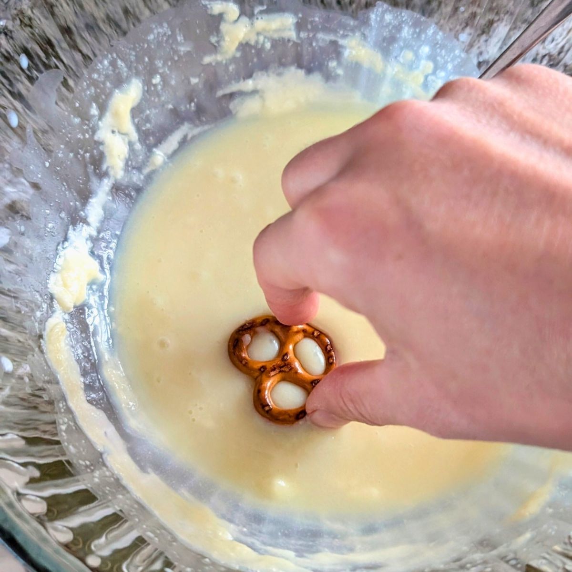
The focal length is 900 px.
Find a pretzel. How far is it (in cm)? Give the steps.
Pixel: (278, 363)
Endpoints: (262, 315), (295, 421)
Apparent span = √((295 − 262)² + (421 − 315)²) = 111 px
True span ≈ 4.2 cm
Distance = focal length × true span ÷ apparent span = 900 × 4.2 ÷ 111 = 34.1 cm
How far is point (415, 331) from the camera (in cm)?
24.1
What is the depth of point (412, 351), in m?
0.24
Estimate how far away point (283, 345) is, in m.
0.35
